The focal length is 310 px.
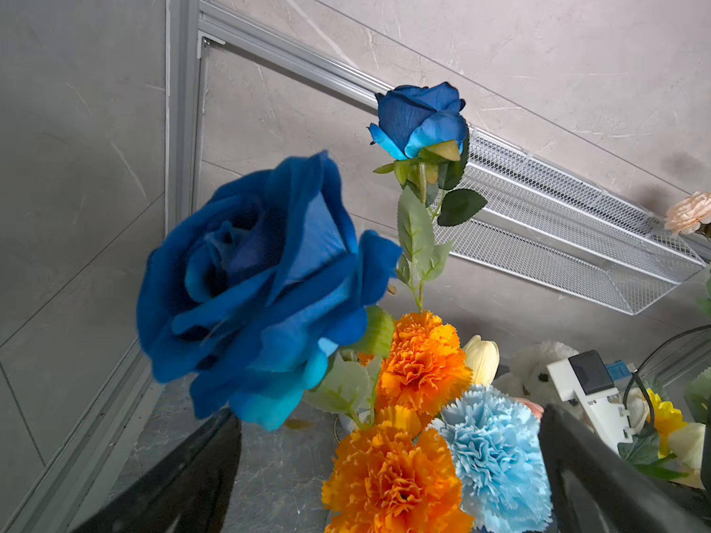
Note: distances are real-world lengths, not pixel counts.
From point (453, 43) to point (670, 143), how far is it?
387mm

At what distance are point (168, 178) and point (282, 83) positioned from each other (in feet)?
0.71

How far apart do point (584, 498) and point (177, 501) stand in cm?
9.8

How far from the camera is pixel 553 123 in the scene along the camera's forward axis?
43.6 centimetres

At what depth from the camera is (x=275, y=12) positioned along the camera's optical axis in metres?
0.39

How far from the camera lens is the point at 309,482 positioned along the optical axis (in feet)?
1.50

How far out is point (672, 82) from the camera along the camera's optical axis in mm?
386

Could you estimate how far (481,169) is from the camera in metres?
0.45

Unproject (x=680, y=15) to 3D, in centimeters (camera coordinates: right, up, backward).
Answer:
(41.5, 30.0, -34.0)

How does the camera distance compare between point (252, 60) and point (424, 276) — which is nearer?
point (424, 276)

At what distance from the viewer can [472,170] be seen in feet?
1.46

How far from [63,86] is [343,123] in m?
0.29

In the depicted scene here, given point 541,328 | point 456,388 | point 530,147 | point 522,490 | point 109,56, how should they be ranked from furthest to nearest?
point 541,328, point 530,147, point 109,56, point 456,388, point 522,490

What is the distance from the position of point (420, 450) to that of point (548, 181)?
468 mm

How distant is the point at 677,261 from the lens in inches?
17.81

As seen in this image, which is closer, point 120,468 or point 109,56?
point 109,56

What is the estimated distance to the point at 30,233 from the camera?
11.86 inches

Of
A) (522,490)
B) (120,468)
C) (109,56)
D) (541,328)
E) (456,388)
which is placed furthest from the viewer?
(541,328)

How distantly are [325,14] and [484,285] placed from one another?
0.53 m

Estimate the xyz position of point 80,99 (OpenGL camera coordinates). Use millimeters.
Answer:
(-243, 140, -303)

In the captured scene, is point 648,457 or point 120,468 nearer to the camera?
point 648,457

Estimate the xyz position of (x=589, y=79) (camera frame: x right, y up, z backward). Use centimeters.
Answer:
(32.9, 24.7, -39.5)

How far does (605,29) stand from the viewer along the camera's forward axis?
0.36m
